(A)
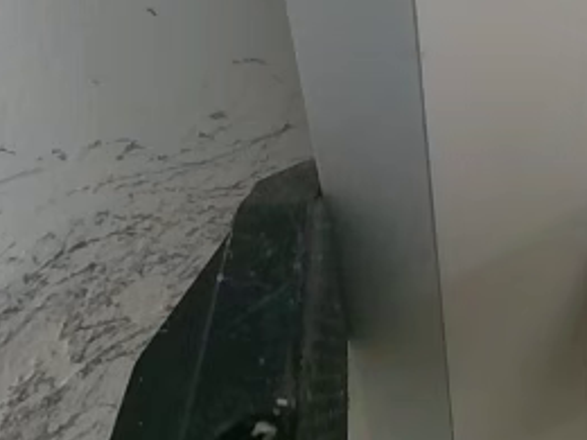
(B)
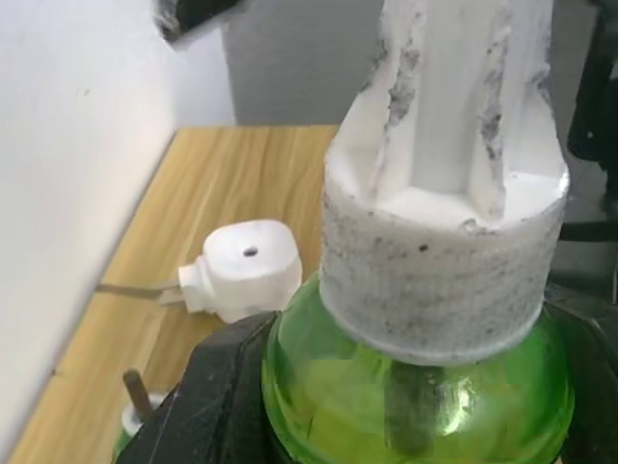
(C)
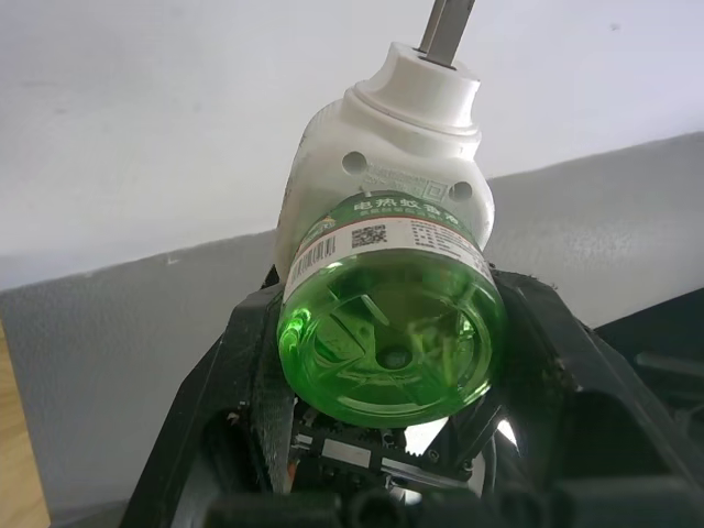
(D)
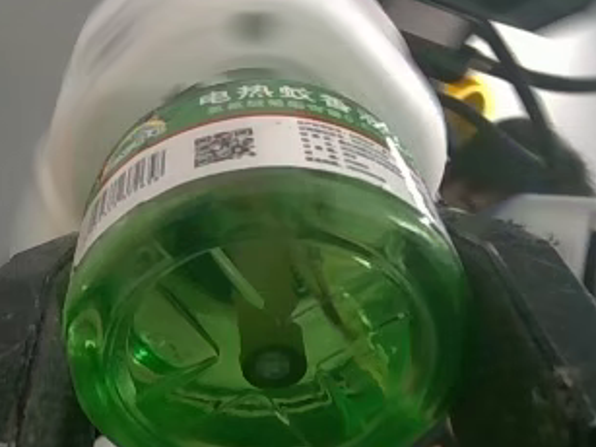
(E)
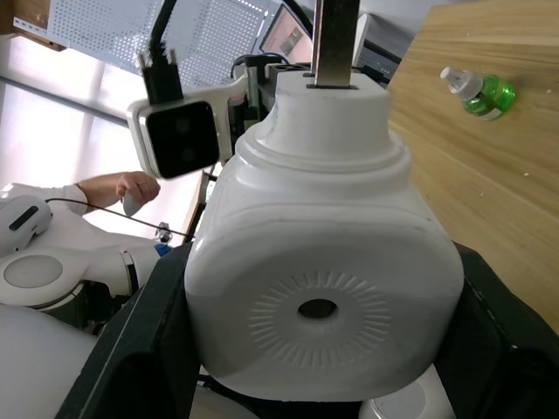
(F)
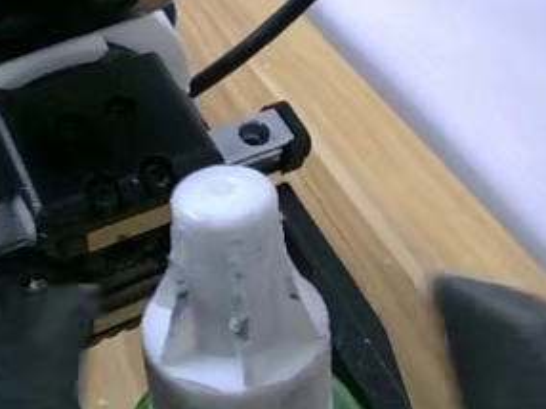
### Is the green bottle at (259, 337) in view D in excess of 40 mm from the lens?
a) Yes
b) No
a

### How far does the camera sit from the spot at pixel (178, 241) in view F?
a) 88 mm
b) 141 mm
a

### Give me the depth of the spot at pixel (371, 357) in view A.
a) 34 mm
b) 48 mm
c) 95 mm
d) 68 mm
c

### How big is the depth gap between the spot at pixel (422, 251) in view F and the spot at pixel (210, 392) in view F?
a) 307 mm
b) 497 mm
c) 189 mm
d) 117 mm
a

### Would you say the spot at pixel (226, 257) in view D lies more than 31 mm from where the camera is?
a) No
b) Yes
b

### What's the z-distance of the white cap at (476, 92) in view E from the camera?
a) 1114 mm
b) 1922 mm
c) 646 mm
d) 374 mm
d

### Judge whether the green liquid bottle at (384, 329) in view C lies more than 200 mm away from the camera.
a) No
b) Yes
a

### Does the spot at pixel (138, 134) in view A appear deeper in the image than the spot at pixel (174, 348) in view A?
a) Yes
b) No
a

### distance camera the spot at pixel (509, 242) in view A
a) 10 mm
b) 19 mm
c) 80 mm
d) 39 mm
c

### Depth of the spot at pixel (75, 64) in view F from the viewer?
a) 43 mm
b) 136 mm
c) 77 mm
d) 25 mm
b

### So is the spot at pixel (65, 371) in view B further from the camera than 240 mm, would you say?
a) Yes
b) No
a

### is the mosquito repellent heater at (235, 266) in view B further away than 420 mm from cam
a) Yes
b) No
b

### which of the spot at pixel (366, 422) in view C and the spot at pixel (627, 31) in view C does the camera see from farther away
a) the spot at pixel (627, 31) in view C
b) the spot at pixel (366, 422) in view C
a

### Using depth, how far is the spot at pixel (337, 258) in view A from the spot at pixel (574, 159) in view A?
25 mm.

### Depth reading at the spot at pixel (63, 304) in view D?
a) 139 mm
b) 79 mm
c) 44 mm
b

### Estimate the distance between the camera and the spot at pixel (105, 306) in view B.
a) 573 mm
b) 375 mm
b

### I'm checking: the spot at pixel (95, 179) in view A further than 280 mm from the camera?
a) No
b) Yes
a

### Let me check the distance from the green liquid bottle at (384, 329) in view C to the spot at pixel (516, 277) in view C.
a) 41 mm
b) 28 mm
b

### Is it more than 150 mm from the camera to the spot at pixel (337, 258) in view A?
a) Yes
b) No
b

